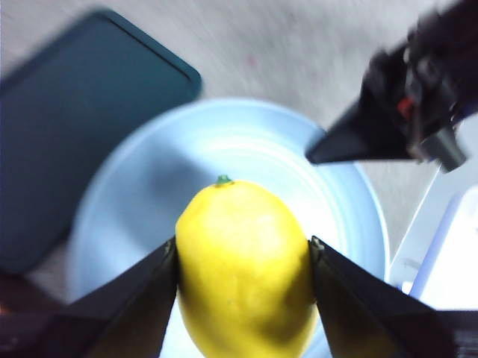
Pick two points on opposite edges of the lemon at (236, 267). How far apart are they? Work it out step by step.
Physical span ≈ 4.6 cm
Opposite edges: (180, 270), (309, 264)
Span in the image = √((309 - 180)² + (270 - 264)²) = 129 px
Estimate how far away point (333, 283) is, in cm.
10.2
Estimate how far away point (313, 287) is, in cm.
12.0
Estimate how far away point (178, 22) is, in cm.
41.3
